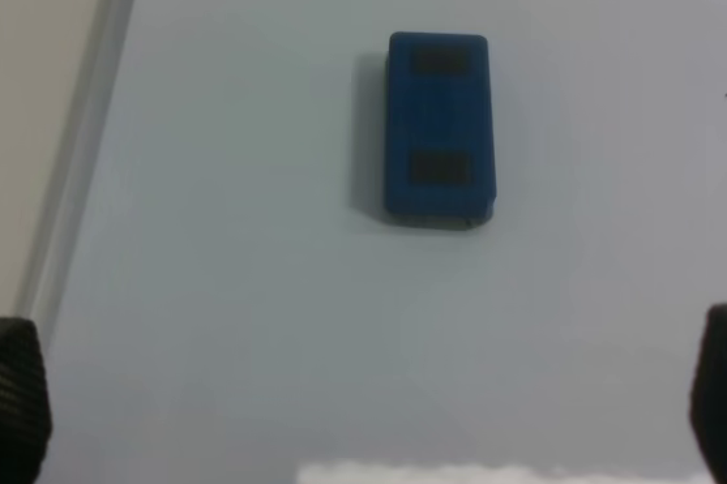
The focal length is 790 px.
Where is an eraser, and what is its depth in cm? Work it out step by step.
Location: (440, 128)
Endpoints: (384, 128), (492, 130)
Size in pixels = sqrt((492 - 384)^2 + (130 - 128)^2) = 108 px
Real size: about 5.7 cm
Distance = focal length * real size / size in pixels = 790 * 5.7 / 108 = 41.7 cm
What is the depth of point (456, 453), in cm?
36.1
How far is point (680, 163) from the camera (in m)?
0.432
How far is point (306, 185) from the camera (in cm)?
43.2
